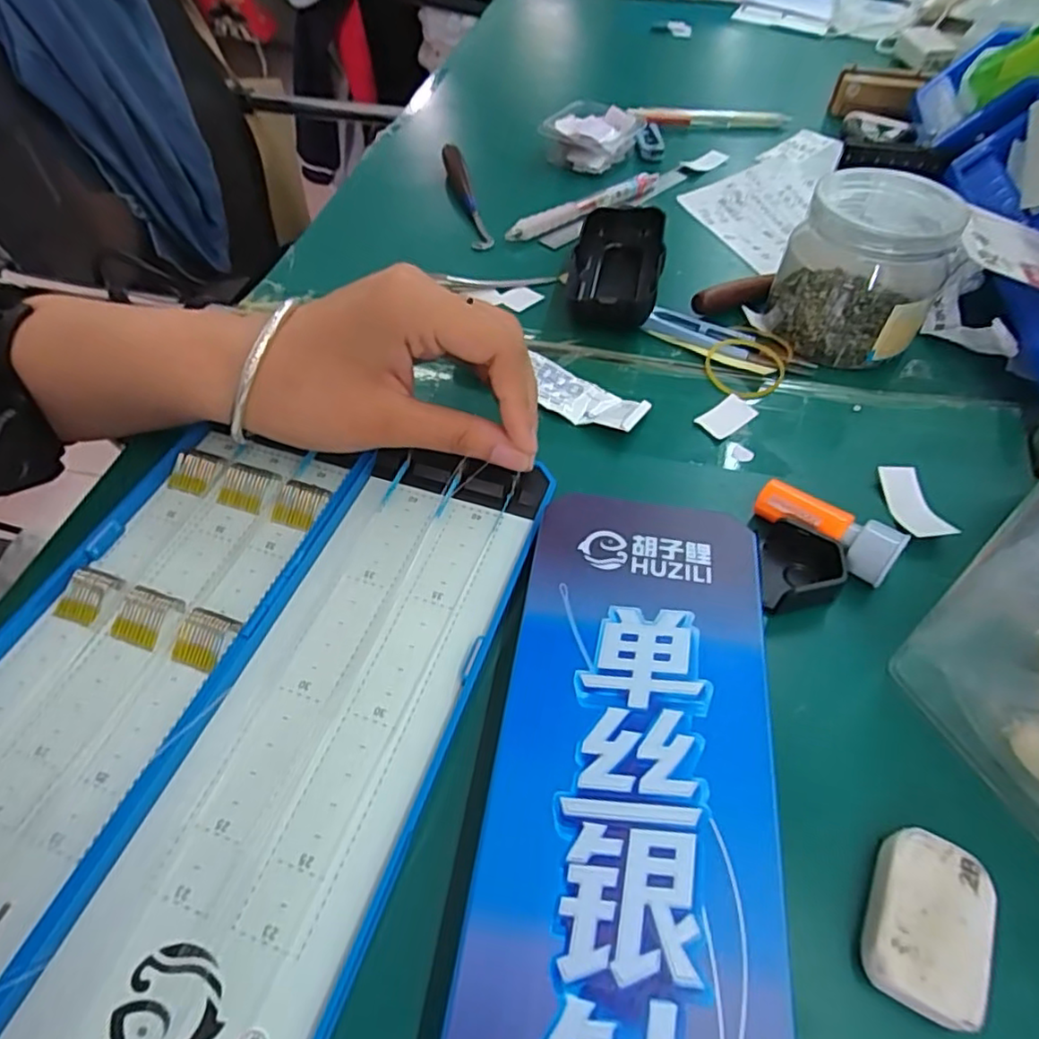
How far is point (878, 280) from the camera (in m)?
0.315
